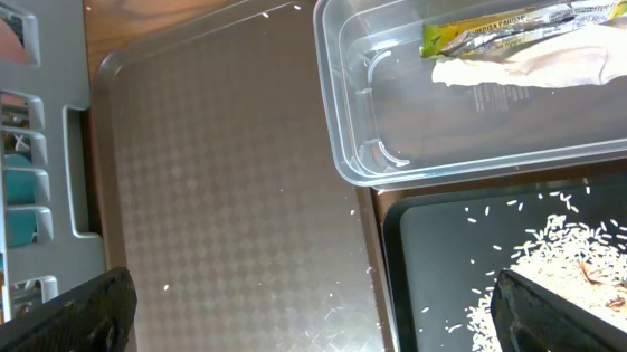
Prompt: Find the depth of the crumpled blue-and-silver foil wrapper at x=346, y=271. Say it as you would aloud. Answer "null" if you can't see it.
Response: null

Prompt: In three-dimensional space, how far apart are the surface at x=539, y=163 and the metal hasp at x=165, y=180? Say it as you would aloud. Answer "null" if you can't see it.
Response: null

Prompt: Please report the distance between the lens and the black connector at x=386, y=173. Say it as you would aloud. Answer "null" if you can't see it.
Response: null

